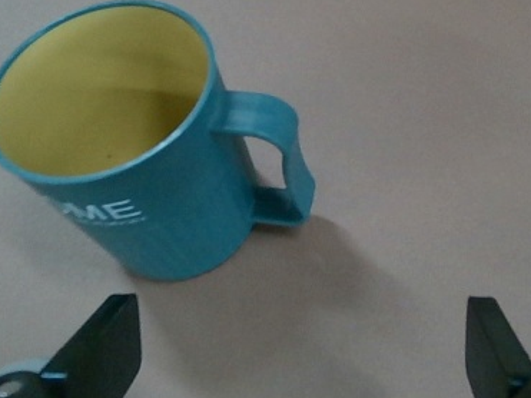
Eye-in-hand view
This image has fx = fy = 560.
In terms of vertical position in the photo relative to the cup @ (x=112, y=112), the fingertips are further down.
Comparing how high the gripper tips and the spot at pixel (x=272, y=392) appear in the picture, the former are higher.
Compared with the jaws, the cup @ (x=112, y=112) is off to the left.
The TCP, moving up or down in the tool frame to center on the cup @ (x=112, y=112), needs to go 6 centimetres up.
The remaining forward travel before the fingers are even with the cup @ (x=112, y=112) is 9 centimetres.
